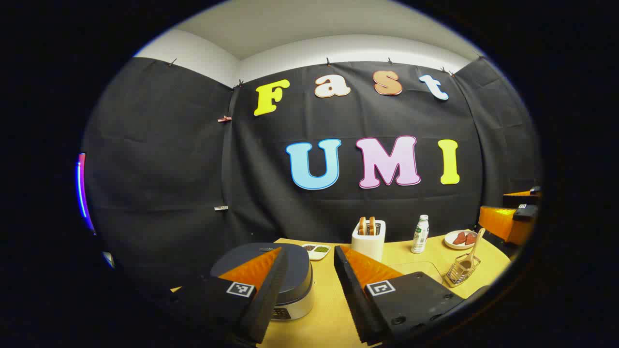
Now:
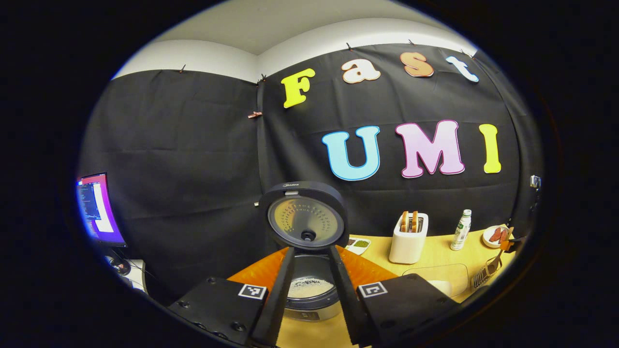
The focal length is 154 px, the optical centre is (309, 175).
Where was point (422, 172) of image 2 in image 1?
[379, 183]
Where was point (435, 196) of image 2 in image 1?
[391, 205]
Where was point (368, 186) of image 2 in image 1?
[327, 195]
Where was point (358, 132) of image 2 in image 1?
[320, 144]
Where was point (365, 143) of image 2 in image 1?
[327, 154]
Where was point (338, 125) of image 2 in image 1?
[302, 136]
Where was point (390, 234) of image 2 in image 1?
[347, 239]
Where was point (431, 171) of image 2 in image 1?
[388, 182]
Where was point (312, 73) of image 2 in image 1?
[287, 84]
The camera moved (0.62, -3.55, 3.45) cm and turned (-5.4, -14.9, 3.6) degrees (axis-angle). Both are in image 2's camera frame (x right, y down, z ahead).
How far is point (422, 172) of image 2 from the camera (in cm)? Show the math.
Match in image 1: (379, 183)
Lens distortion: too large to triangulate
Depth ~ 62.1 cm
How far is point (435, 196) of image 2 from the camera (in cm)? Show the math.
Match in image 1: (391, 205)
Lens distortion: too large to triangulate
Depth ~ 58.6 cm
